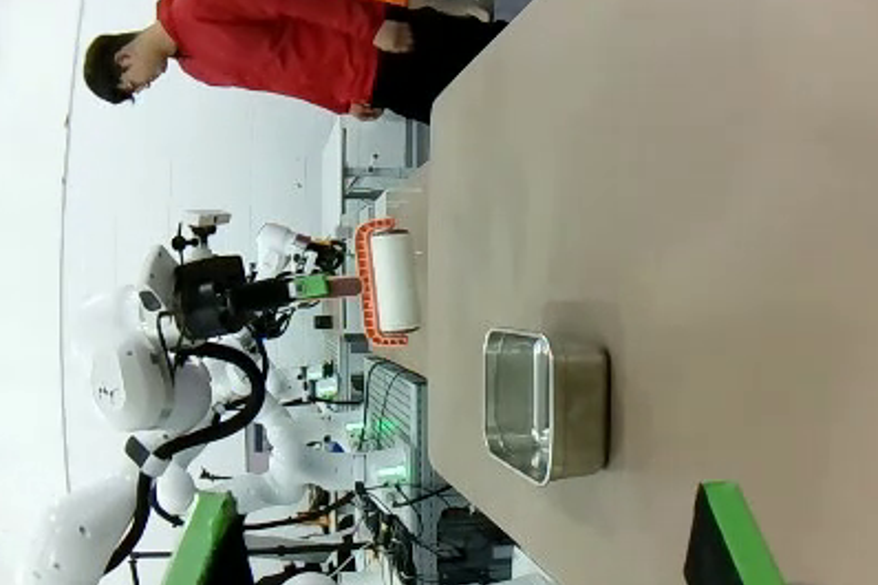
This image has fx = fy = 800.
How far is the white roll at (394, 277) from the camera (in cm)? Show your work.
Real size ≈ 10.5 cm
Opposite edges: (390, 230), (400, 331)
Apparent size = √((400 - 390)² + (331 - 230)²) = 101 px
Distance = focal length · real size / apparent size = 800 · 10.5 / 101 = 83.2 cm
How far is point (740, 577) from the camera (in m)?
0.11
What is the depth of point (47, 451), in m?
4.05
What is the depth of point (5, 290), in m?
3.98
